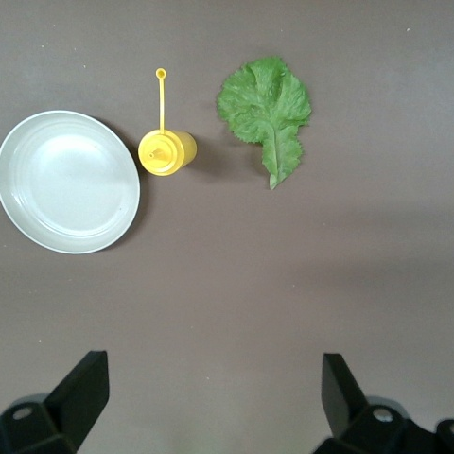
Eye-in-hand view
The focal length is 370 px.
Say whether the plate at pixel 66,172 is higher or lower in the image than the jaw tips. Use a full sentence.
In the image, the plate at pixel 66,172 appears higher than the jaw tips.
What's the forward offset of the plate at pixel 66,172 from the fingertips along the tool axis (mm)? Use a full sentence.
In the gripper's forward direction, the gap from the tips to the plate at pixel 66,172 measures 367mm.
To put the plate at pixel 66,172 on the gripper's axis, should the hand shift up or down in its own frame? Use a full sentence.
In the tool frame, the vertical direction toward the plate at pixel 66,172 is up.
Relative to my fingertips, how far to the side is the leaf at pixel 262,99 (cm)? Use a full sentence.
The horizontal offset in the image from the tool tip to the leaf at pixel 262,99 is 4.0cm to the right.
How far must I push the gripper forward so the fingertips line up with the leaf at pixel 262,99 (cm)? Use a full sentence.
To be level with the leaf at pixel 262,99, the gripper must still advance 34.6cm.
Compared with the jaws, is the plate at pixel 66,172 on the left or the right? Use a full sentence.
From the hand's current position, the plate at pixel 66,172 is to the left.
